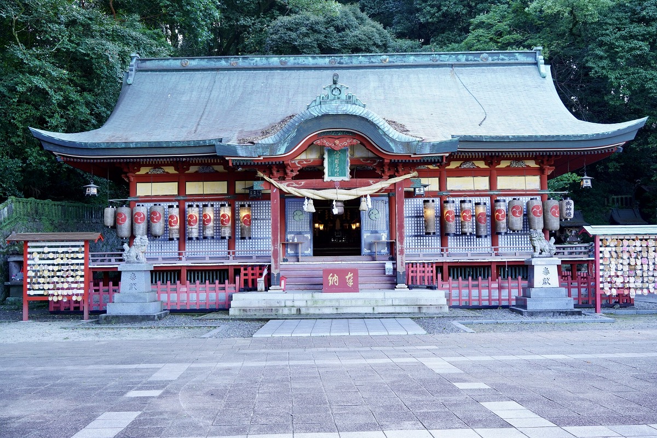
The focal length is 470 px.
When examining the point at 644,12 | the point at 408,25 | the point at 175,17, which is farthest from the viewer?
the point at 408,25

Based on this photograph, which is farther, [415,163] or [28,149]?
[28,149]

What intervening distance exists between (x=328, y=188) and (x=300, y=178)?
289 cm

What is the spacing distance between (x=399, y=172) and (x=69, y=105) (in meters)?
14.2

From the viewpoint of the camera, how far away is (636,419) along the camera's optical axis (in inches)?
185

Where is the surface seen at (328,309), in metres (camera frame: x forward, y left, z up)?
(13.04, 0.01, -2.49)

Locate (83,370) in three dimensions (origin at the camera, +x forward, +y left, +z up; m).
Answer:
(7.15, 3.69, -2.29)

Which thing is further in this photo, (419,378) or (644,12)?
(644,12)

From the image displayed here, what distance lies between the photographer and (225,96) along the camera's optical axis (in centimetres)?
1972

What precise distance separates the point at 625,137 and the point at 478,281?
7005 mm

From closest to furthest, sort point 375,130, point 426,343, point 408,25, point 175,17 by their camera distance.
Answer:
point 426,343
point 375,130
point 175,17
point 408,25

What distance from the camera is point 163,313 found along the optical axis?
13000 mm

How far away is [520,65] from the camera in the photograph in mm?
20578

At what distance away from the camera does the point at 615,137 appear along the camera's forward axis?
1536 cm

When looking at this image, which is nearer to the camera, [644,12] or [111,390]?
[111,390]

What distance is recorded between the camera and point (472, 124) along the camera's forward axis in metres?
17.0

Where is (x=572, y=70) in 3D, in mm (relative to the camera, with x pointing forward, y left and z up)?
(27281, -14015, 8541)

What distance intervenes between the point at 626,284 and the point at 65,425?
13.3m

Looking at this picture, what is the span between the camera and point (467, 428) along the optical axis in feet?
14.9

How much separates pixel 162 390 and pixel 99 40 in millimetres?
18464

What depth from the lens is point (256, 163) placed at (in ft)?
46.3

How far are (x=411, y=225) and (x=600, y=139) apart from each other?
662 centimetres

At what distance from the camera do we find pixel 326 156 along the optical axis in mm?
14258
